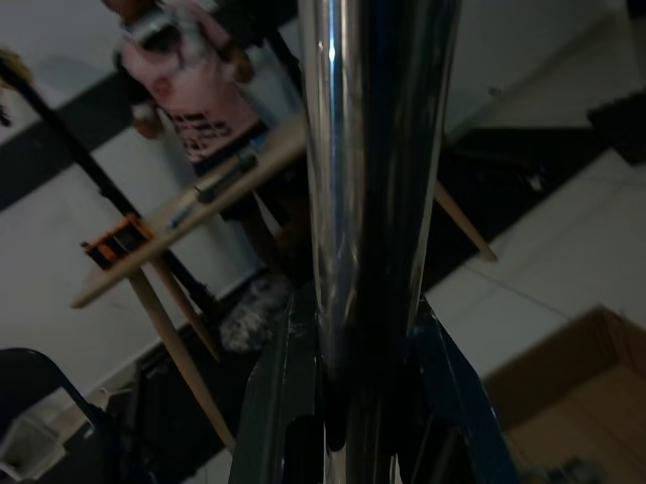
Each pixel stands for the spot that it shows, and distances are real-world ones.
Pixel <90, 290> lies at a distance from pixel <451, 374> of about 1192 mm.
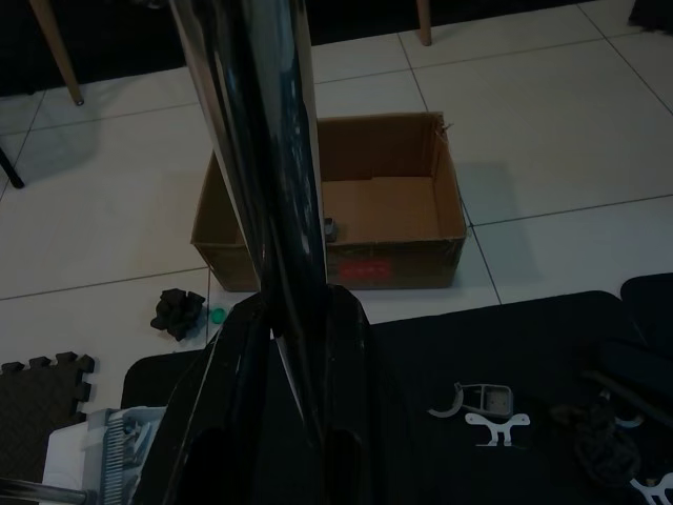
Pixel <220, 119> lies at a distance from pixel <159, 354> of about 891 mm.
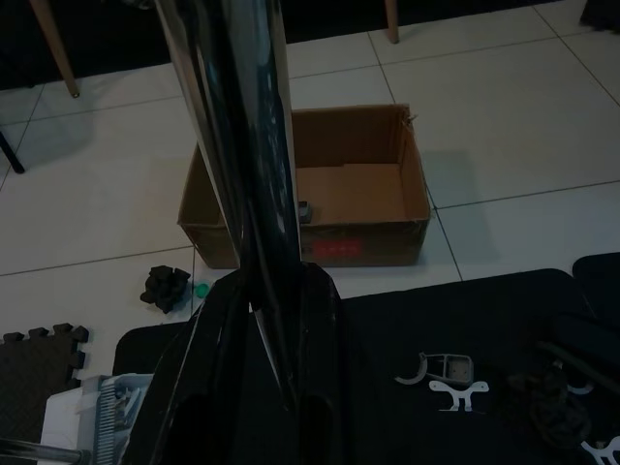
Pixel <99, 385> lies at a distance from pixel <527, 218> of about 976 mm.
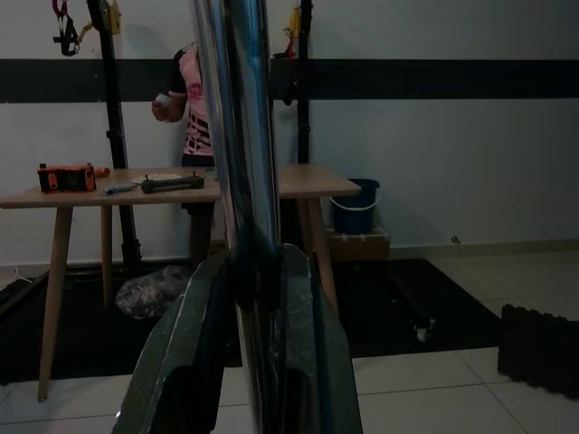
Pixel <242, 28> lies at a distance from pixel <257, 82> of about 12 mm.
